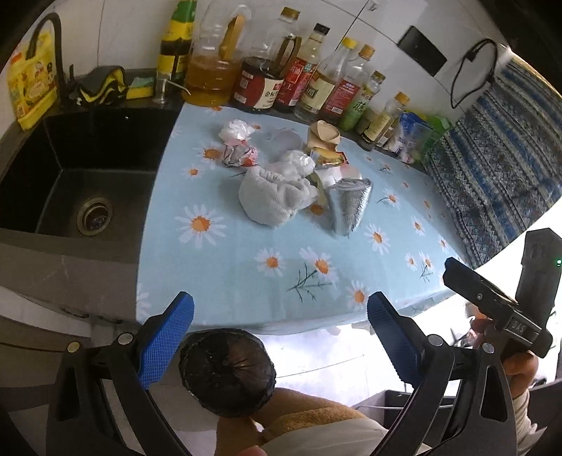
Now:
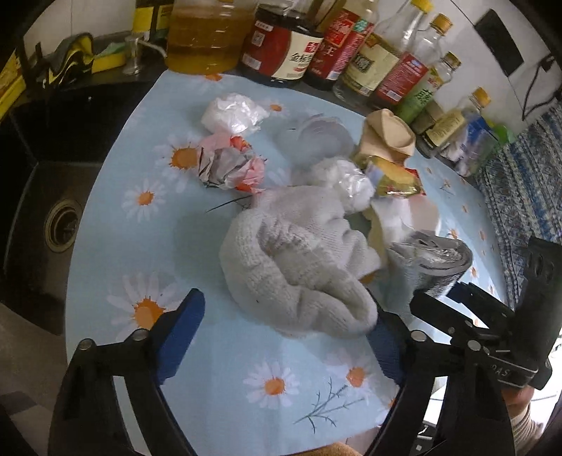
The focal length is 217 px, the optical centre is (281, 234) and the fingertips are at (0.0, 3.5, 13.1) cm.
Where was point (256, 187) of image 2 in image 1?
[254, 162]
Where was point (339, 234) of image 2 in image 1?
[295, 179]
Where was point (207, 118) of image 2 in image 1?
[223, 132]
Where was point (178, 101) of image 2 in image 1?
[201, 123]
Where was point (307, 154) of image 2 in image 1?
[278, 150]
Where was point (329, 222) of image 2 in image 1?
[290, 174]
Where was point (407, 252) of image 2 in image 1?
[331, 185]
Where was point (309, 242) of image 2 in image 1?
[281, 177]
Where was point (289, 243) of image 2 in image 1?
[272, 176]
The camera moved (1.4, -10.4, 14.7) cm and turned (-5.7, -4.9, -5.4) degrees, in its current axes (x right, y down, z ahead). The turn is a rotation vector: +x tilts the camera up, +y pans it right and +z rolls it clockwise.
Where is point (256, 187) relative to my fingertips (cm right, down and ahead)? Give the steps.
In image 1: (254, 162)
Lens distortion: too large to triangulate
Depth by eye: about 14.8 cm
Right of the camera = (x - centre x) * depth / focal length = (256 - 281) * 14.8 / 217 = -1.7 cm
Down from the camera = (y - centre y) * depth / focal length = (187 - 234) * 14.8 / 217 = -3.2 cm
From the fingertips = (right, down, depth) - fingertips = (-1.7, -3.2, 14.8) - (0.0, 3.5, 13.1) = (-1.7, -6.7, 1.7) cm
Would the fingertips close on that exact spot? no
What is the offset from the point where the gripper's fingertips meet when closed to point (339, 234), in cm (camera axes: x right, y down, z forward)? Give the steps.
In image 1: (295, 179)
Lens distortion: small
With the camera's turn undone = (295, 179) rotated by (5.7, 4.9, 5.4) degrees = (321, 157)
Shift in y = 157 - 234 = -77 px
Pixels from centre = 157 - 234 = -77 px
Depth = (focal length * move down - pixels from centre * move ahead) / shift = (217 * (-10.4) - (-77) * 14.7) / (-77) = (-2256.8 - (-1131.9)) / (-77) = -1124.9 / (-77) = 14.6 cm
Right of the camera = (x - centre x) * depth / focal length = (339 - 281) * 14.6 / 217 = 3.9 cm
Down from the camera = (y - centre y) * depth / focal length = (234 - 234) * 14.6 / 217 = 0.0 cm
From the fingertips = (right, down, depth) - fingertips = (3.9, 0.0, 14.6) - (0.0, 3.5, 13.1) = (3.9, -3.5, 1.5) cm
Would the fingertips close on that exact spot? no
